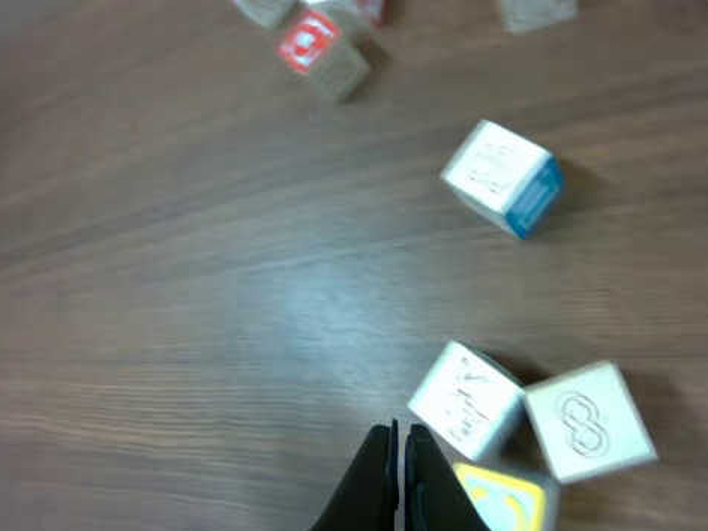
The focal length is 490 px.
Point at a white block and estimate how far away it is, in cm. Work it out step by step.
Pixel: (582, 413)
Edges: (540, 442), (634, 408)
Size in pixels = √((634 - 540)² + (442 - 408)²) = 100 px
Actual size ≈ 3.0 cm
Depth = focal length · actual size / size in pixels = 490 · 3.0 / 100 = 14.7 cm
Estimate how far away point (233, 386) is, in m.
0.25
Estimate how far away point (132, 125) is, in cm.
35.6
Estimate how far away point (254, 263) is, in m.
0.27
